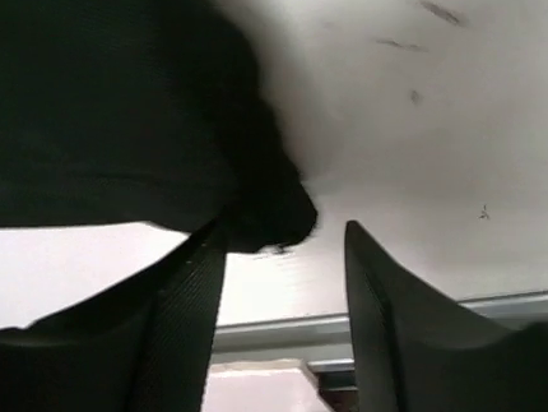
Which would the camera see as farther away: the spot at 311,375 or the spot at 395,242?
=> The spot at 311,375
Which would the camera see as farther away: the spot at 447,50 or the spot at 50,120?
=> The spot at 50,120
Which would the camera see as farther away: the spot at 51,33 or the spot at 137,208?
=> The spot at 137,208
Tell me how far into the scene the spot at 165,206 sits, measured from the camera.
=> Roughly 18.0cm
